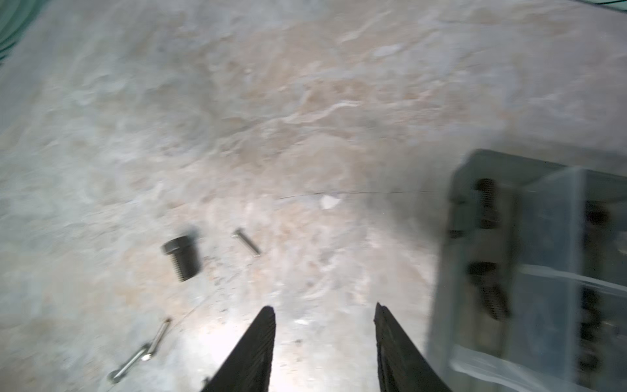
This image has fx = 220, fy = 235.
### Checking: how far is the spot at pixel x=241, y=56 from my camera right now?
28 cm

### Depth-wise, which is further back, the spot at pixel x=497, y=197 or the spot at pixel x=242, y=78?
The spot at pixel x=242, y=78

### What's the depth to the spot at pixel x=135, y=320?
23 cm

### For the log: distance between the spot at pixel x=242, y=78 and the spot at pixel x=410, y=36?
21 cm

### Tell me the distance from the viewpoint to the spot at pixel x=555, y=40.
24 cm

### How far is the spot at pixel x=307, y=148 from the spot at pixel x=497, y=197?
19 cm

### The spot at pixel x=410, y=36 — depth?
26 cm

